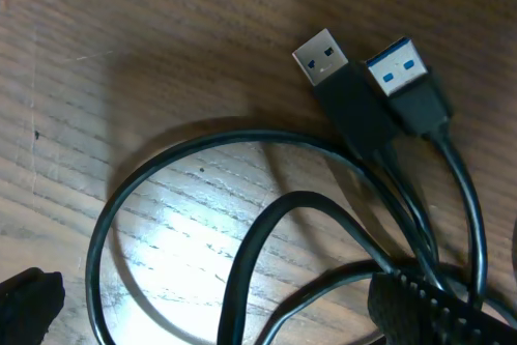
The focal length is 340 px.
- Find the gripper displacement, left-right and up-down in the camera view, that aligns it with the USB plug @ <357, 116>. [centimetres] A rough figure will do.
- Right: 4 cm, then up: 4 cm
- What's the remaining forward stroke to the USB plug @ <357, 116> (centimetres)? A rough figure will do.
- 3 cm
